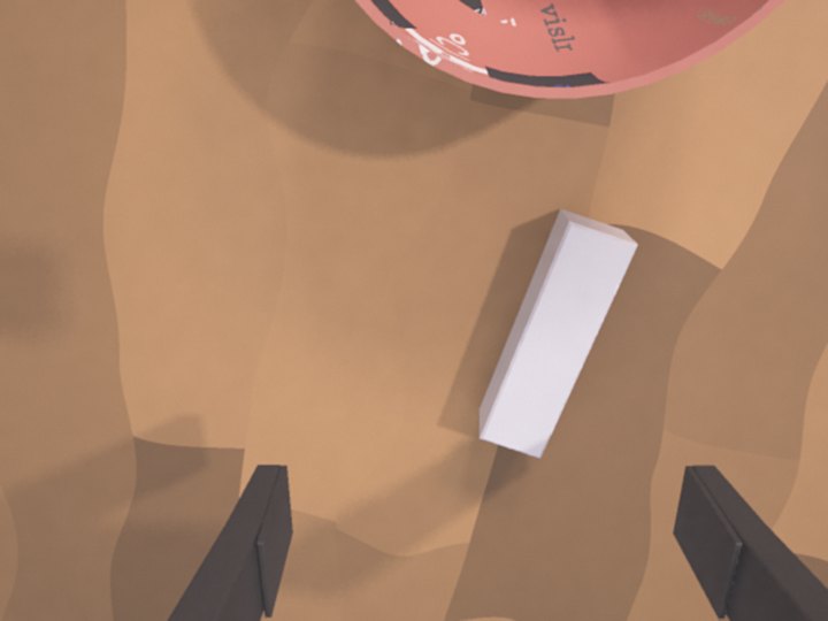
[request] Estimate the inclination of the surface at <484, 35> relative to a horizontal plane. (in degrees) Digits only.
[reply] 57
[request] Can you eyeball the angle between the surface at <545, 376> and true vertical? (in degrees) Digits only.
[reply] 90
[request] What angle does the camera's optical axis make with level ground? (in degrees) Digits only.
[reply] 70
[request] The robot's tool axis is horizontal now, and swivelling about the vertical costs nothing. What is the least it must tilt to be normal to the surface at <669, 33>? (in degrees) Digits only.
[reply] 19
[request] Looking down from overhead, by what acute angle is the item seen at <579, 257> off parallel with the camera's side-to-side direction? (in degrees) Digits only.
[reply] 72
